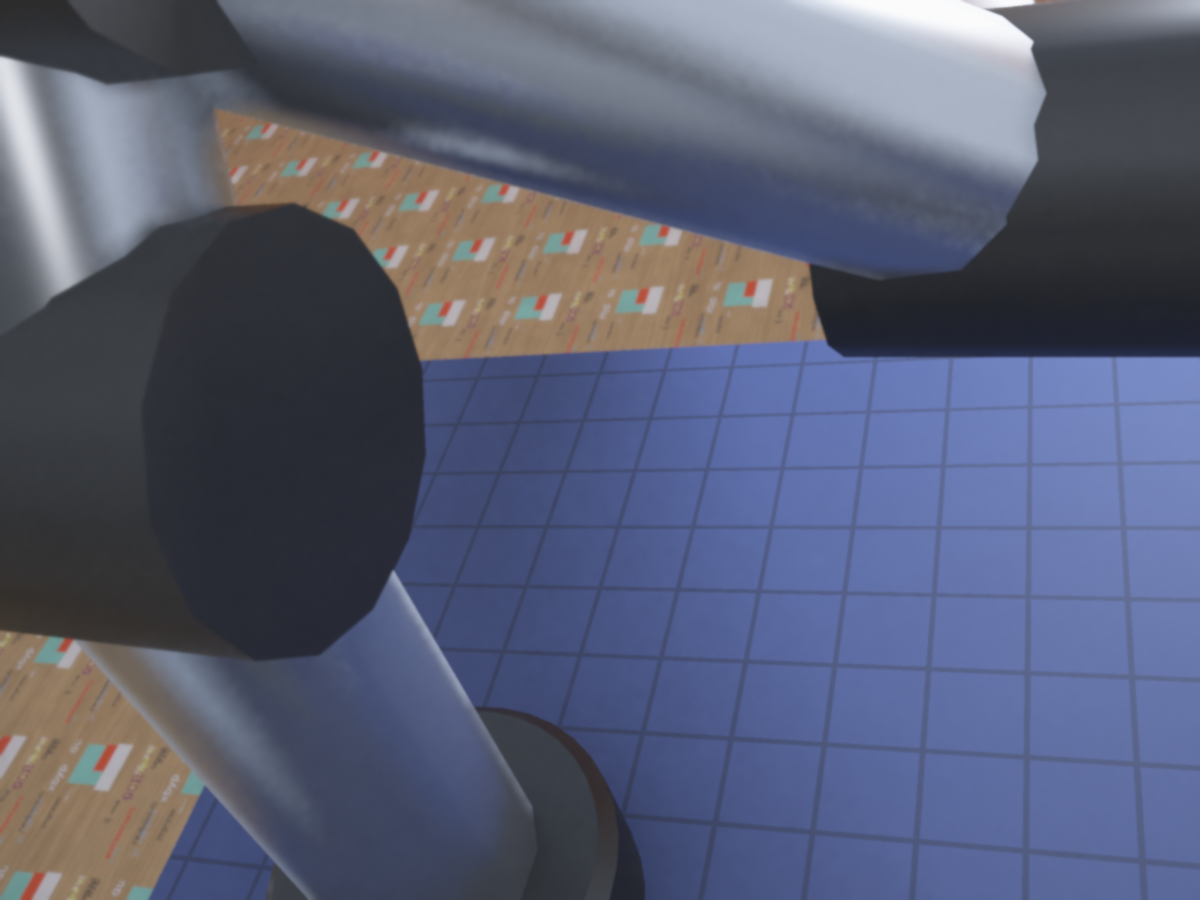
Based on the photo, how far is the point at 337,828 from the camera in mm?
248

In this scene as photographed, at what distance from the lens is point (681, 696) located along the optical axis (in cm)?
36.5

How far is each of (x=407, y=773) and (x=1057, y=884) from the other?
160 millimetres

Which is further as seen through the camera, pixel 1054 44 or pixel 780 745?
pixel 780 745

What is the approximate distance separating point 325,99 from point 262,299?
0.032 meters

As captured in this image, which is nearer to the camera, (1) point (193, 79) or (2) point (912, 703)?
(1) point (193, 79)

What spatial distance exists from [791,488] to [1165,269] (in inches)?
7.86

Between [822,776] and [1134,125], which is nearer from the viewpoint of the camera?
[1134,125]

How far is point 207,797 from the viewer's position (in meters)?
0.386

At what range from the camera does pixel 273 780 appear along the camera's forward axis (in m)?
0.235

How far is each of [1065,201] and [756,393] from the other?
0.758ft

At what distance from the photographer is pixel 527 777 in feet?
1.041

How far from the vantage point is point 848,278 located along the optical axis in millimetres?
243

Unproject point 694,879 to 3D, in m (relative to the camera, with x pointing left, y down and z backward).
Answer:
(-0.024, 0.111, -0.324)

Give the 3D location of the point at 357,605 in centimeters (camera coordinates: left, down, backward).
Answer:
(4.0, 2.6, -20.9)

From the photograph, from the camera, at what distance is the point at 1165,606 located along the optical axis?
0.343 metres

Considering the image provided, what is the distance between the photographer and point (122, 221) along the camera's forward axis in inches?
6.96

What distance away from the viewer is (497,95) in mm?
191

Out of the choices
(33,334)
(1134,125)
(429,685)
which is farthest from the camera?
(429,685)

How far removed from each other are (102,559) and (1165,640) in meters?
0.277

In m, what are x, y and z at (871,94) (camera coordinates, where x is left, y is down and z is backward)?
(-0.045, -0.059, -0.208)

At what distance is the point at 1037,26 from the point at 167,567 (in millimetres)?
179

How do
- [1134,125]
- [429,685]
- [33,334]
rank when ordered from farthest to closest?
[429,685]
[1134,125]
[33,334]
